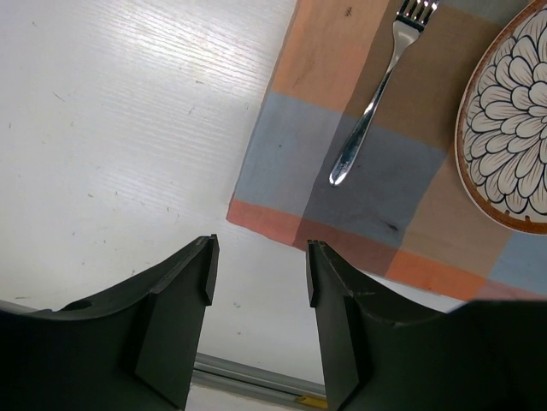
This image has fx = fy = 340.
[request] left or right to line up w/ the cloth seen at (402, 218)?
[reply] Right
[request] Compared with the jaws, is the patterned round plate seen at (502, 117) on the left or the right?
[reply] Right
[request] What's the left-right separation from the fingertips to the fork? Say it as you would aloud.
[reply] Right: one hundred fifteen millimetres
